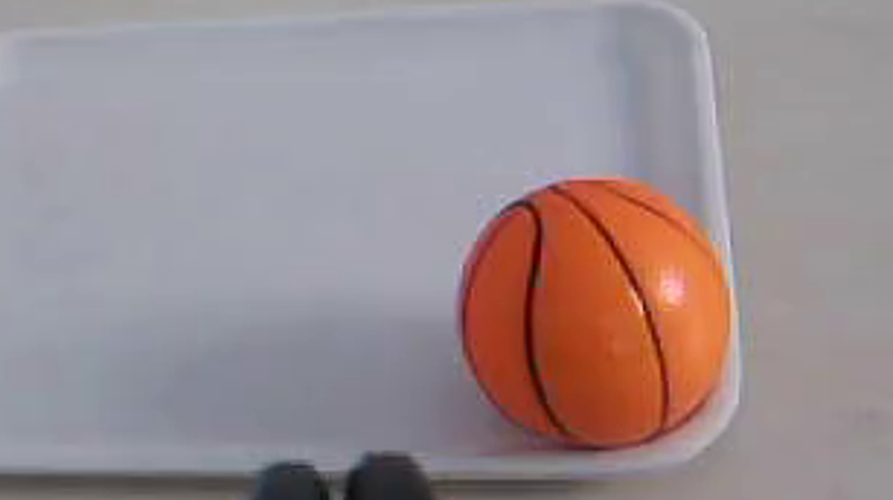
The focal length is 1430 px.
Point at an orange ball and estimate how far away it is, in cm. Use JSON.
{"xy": [600, 312], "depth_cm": 29.8}
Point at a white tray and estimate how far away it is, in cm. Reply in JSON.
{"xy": [164, 242], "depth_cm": 42.1}
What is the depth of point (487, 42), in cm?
47.2
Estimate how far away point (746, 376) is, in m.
0.34
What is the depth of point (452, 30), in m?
0.48
